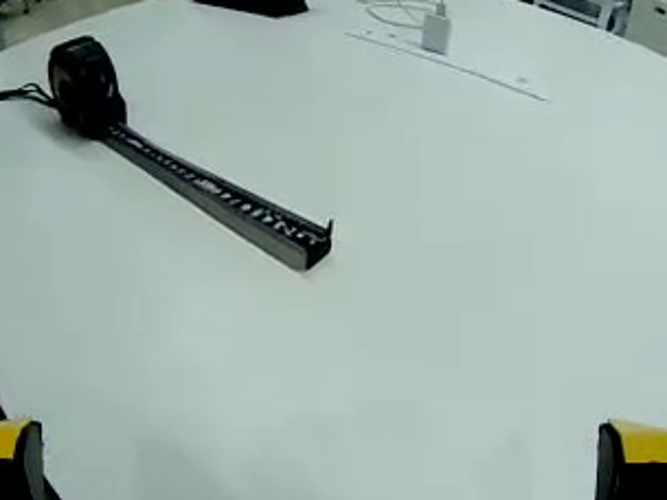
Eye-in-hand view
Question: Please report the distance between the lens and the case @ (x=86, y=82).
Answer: The camera sees the case @ (x=86, y=82) at a depth of 34.6 centimeters.

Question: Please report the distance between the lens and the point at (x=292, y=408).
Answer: The camera sees the point at (x=292, y=408) at a depth of 22.0 centimeters.

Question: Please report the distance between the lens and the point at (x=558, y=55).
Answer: The camera sees the point at (x=558, y=55) at a depth of 67.3 centimeters.

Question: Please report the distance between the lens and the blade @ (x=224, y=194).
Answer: The camera sees the blade @ (x=224, y=194) at a depth of 31.8 centimeters.

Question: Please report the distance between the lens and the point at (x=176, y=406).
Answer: The camera sees the point at (x=176, y=406) at a depth of 21.3 centimeters.

